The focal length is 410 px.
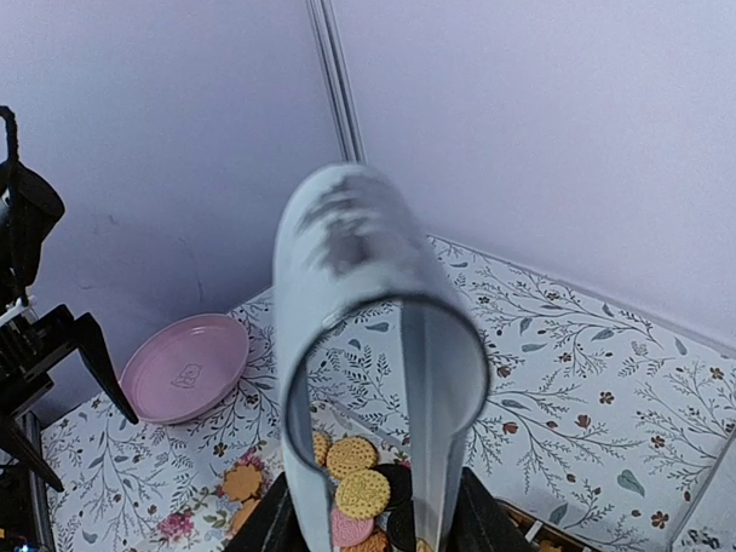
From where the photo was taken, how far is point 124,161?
0.510 m

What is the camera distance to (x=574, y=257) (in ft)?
1.672

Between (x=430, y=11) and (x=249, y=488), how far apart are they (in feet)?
1.991

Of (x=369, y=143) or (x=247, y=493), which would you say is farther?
(x=369, y=143)

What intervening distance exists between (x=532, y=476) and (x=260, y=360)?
1.168 ft

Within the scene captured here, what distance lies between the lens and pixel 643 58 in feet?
1.032

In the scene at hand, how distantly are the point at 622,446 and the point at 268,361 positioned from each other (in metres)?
0.421

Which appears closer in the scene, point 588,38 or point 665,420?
point 665,420

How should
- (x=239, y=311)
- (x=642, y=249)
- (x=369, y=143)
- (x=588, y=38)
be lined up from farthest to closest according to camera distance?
(x=369, y=143) > (x=239, y=311) > (x=642, y=249) > (x=588, y=38)

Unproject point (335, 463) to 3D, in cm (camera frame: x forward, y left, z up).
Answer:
(35.7, 3.0, -17.4)

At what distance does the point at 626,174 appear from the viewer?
397 mm

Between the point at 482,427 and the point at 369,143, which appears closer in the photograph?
the point at 482,427

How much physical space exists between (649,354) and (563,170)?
0.799 feet

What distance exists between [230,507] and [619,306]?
1.669 feet

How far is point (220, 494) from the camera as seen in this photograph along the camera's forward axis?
35.4 cm

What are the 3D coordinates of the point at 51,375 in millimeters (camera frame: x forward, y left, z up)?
(519, 512, -161)

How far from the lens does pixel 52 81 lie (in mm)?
400

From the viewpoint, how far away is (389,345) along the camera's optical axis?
0.496 m

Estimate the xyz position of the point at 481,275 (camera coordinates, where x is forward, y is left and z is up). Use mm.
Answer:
(576, -162, 1)

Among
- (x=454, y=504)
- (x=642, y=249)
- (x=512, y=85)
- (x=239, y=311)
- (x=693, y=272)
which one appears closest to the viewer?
(x=454, y=504)

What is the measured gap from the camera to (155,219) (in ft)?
1.873

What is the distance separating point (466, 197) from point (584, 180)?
200 mm

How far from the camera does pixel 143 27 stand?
453 mm
